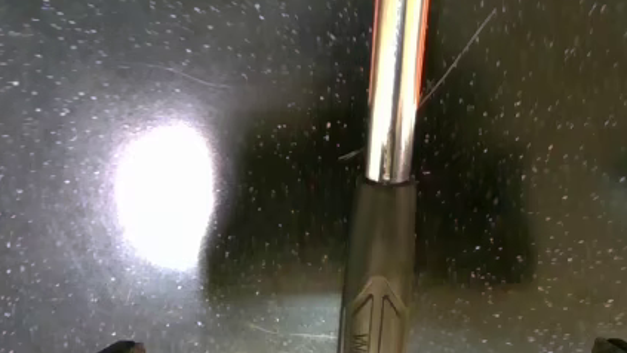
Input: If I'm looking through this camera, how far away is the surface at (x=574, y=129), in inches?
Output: The estimated depth of the surface at (x=574, y=129) from the camera is 4.1in.
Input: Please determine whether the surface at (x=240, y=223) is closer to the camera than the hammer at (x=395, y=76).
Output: no
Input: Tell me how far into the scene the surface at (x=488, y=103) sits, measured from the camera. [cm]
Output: The depth of the surface at (x=488, y=103) is 10.5cm.
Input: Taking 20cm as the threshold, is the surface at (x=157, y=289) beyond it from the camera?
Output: no
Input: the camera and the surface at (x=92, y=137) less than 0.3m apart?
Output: yes
